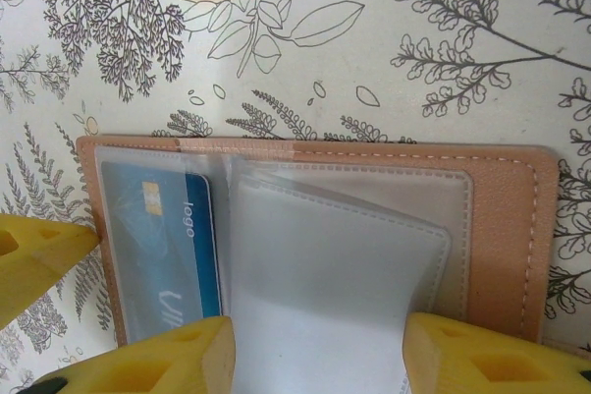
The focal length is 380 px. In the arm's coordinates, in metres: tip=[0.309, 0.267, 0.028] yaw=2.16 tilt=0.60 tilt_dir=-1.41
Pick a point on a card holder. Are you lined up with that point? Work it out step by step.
Card holder: at (506, 207)
Spot straight below the gripper: (344, 311)
Error right in the picture ≈ 0.037 m
Error up in the picture ≈ 0.033 m
Picture right, in the arm's axes = (cos(yaw), sin(yaw)) = (cos(2.16), sin(2.16)) = (-0.556, 0.831)
Picture up, in the arm's axes = (-sin(yaw), cos(yaw)) = (-0.831, -0.556)
Move = error right × picture right + error up × picture up = 0.037 × (-0.556, 0.831) + 0.033 × (-0.831, -0.556) = (-0.048, 0.012) m
Goal = tip + move = (0.309, 0.267) + (-0.048, 0.012) = (0.261, 0.279) m
Length of the move = √((-0.048)² + 0.012²) = 0.049 m
Lined up (within 0.02 m)? 0.049 ≥ 0.02, so no
